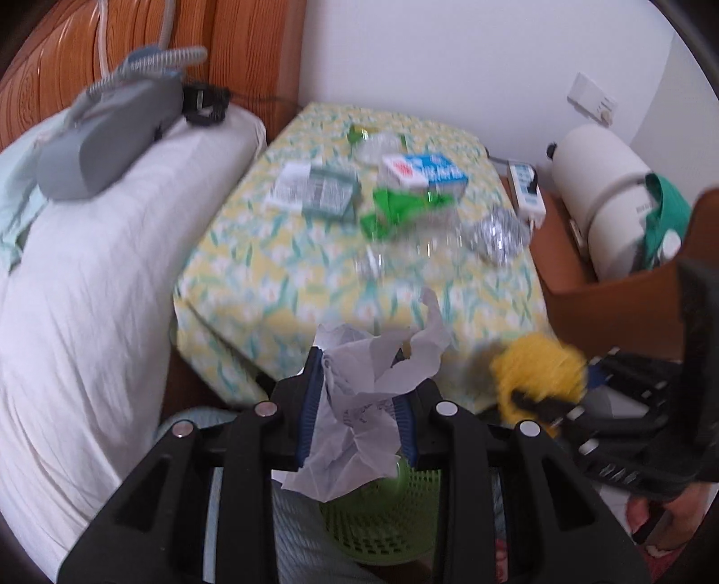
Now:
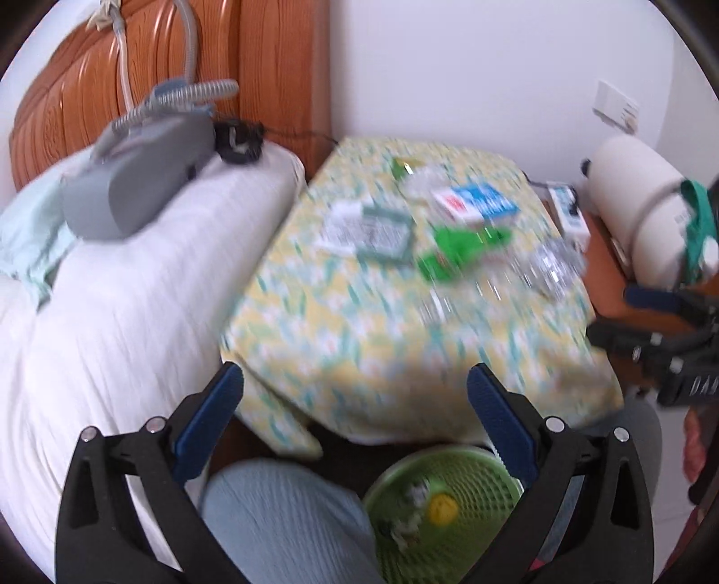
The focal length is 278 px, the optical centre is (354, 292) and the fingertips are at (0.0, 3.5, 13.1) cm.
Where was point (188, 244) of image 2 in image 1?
[149, 201]
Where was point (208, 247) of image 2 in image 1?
[167, 204]
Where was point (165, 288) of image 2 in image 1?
[126, 243]
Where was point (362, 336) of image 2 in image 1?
[300, 285]
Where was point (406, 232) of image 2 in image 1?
[351, 192]
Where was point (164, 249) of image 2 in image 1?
[127, 206]
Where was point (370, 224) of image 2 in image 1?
[318, 183]
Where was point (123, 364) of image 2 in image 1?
[86, 314]
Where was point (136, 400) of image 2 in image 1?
[97, 346]
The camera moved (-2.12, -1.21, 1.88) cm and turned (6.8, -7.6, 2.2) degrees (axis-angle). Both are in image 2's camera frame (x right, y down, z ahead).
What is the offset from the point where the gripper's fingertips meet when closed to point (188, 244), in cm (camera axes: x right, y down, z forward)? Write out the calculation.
Match in image 1: (149, 201)
Lens distortion: too large to triangulate
Estimated depth ≈ 23.3 cm
Right of the camera ≈ -16.3 cm
Down from the camera ≈ -4.8 cm
Offset = (right, down, depth) - fingertips = (-16.3, -4.8, 23.3) - (0.0, 3.5, 13.1) = (-16.3, -8.3, 10.2) cm
Would closing now pinch that exact spot? no
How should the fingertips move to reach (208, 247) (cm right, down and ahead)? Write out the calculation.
Match in image 1: (167, 204)
Lens distortion: too large to triangulate
Estimated depth ≈ 24.5 cm
Right of the camera ≈ -14.5 cm
Down from the camera ≈ -4.5 cm
Offset = (right, down, depth) - fingertips = (-14.5, -4.5, 24.5) - (0.0, 3.5, 13.1) = (-14.5, -8.0, 11.4) cm
Would closing now pinch that exact spot? no
